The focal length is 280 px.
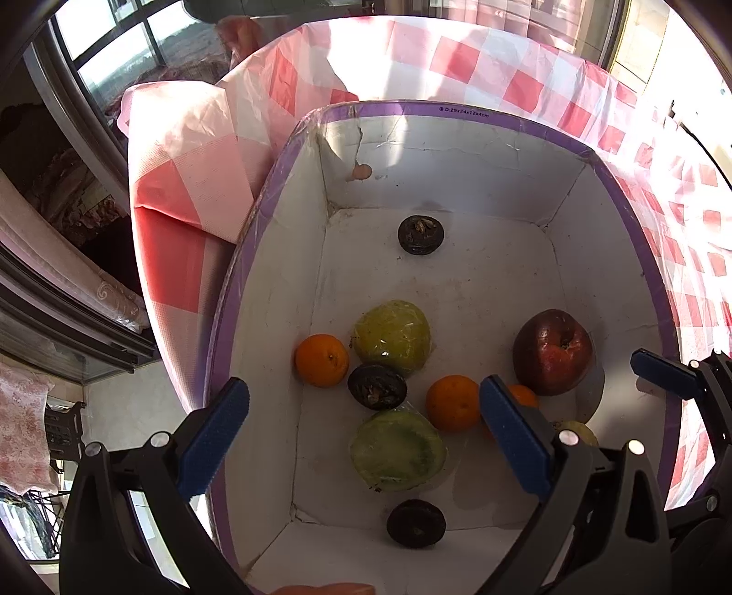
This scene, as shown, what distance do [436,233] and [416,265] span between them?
3.3 centimetres

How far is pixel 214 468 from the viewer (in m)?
0.070

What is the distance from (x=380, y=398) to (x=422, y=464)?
0.052 metres

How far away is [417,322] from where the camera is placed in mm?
201

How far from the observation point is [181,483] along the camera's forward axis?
0.052 meters

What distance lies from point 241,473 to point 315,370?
85 mm

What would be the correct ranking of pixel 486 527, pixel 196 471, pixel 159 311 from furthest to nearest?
pixel 486 527 → pixel 159 311 → pixel 196 471

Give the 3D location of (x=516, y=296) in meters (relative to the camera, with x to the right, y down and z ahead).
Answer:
(0.135, -0.004, 0.226)

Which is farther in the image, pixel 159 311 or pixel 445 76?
pixel 445 76

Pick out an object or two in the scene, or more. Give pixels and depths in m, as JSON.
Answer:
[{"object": "box", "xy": [462, 110], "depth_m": 0.167}]

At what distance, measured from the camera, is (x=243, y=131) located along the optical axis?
125mm

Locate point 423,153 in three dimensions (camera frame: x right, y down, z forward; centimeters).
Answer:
(4.8, -12.2, 20.8)

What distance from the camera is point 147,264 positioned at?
78 millimetres

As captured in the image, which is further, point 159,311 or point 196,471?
point 159,311

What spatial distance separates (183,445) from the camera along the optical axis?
61 millimetres

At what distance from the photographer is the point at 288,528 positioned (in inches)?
5.78

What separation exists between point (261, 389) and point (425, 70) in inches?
14.38

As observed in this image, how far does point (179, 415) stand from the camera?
88.8 cm
